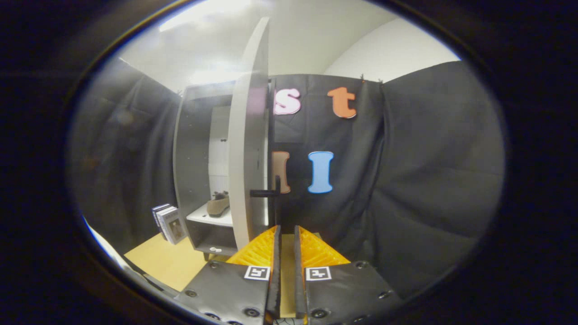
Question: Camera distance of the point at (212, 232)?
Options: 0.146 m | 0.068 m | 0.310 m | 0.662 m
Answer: 0.662 m

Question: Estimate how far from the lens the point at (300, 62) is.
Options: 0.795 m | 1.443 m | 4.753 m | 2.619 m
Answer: 1.443 m

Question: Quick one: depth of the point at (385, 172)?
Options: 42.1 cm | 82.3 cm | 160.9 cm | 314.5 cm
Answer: 82.3 cm

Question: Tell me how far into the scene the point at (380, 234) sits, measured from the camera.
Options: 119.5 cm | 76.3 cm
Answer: 76.3 cm

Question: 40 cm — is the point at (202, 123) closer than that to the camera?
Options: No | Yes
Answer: No

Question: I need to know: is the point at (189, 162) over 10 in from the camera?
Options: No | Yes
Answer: Yes

